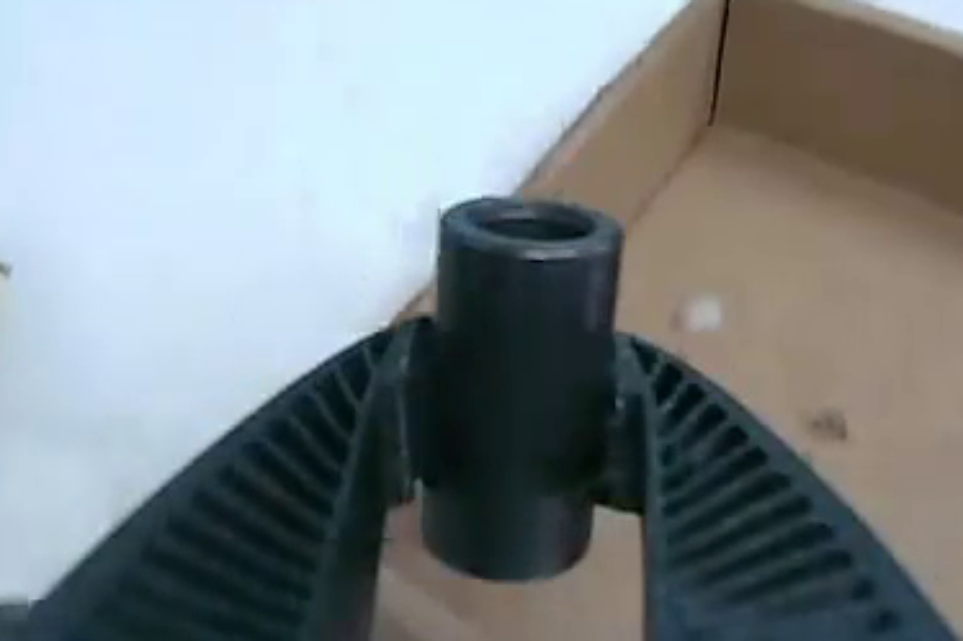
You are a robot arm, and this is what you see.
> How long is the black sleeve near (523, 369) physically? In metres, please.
0.04
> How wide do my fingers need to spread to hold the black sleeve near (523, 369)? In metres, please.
0.02
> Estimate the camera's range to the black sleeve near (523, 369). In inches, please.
5
